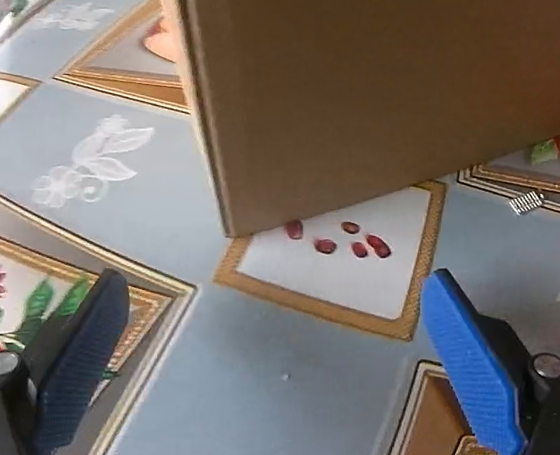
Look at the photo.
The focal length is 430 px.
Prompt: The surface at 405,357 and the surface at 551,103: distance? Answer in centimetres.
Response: 11.5

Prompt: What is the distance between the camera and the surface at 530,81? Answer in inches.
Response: 5.1

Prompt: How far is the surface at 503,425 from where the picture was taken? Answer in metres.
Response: 0.068

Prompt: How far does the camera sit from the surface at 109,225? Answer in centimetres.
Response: 15.5

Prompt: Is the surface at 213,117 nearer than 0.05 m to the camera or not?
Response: no

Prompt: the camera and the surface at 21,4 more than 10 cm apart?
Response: yes

